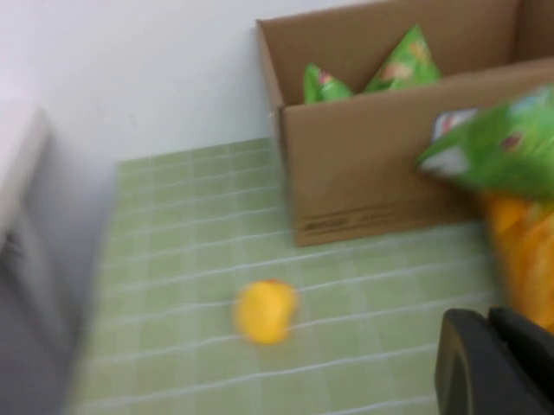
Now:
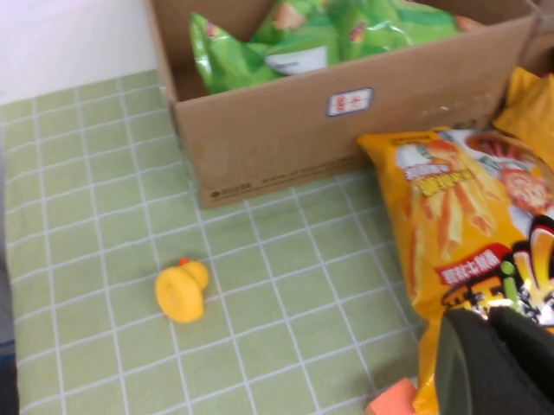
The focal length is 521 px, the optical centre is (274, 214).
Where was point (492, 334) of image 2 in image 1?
on the gripper
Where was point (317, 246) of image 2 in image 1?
[416, 287]
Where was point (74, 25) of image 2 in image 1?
[199, 90]
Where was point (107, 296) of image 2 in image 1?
[191, 313]
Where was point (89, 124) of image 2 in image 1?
[198, 177]
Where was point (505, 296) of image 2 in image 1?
out of view
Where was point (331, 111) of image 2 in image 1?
[437, 137]
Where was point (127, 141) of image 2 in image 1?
[230, 190]
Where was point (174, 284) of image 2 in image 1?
[261, 297]
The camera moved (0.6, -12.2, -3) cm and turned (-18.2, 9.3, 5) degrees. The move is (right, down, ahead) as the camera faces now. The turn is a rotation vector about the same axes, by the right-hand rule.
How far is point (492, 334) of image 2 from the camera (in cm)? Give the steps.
Match in image 1: it moves with the camera, so can't triangulate
Depth by eye ≈ 9.6 cm
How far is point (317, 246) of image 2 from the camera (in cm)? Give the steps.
Match in image 1: (416, 287)
Lens distortion: small
Without the rotation = (416, 287) rotated by (18.2, -9.3, -5) degrees = (327, 111)
Shift in y = 111 - 246 = -135 px
Pixels from centre = 111 - 214 = -103 px
Depth = (focal length * move down - pixels from centre * move ahead) / shift = (521 * (-12.2) - (-103) * (-3)) / (-135) = (-6356.2 - 309) / (-135) = -6665.2 / (-135) = 49.4 cm
